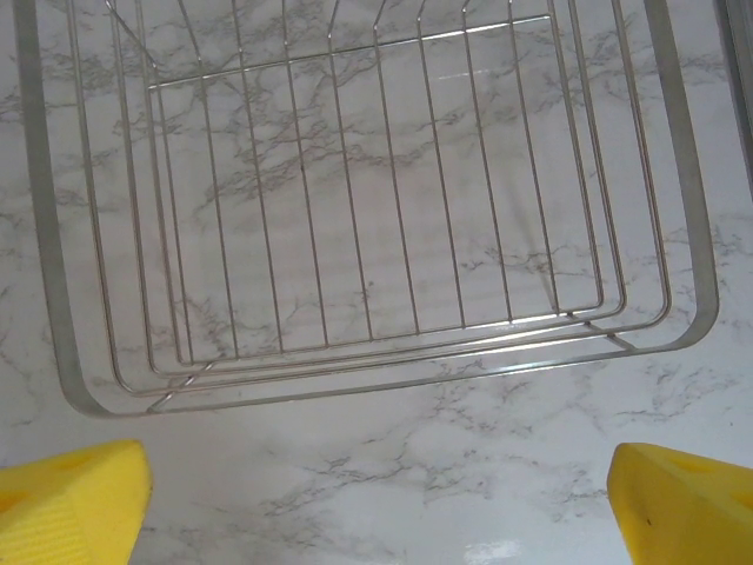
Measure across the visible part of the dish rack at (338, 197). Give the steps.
True size ≈ 32.1 cm
Edge pixels: (34, 211), (696, 151)
Size in pixels = √((696 − 34)² + (211 − 151)²) = 665 px
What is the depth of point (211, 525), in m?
0.325
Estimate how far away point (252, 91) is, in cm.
33.9
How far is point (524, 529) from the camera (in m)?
0.313
